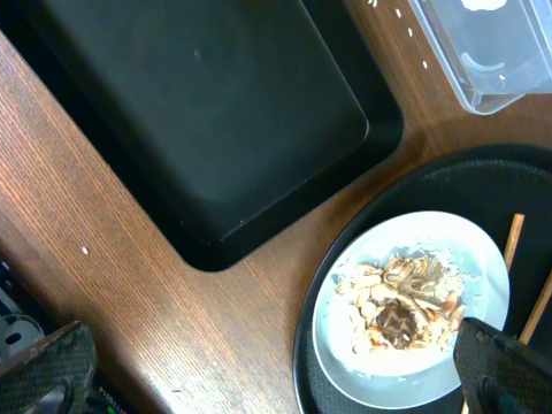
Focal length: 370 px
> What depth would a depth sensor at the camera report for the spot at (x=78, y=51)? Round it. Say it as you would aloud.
ten inches
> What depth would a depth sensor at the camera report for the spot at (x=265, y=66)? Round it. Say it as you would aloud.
eleven inches
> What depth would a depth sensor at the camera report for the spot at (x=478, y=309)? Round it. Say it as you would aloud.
fourteen inches
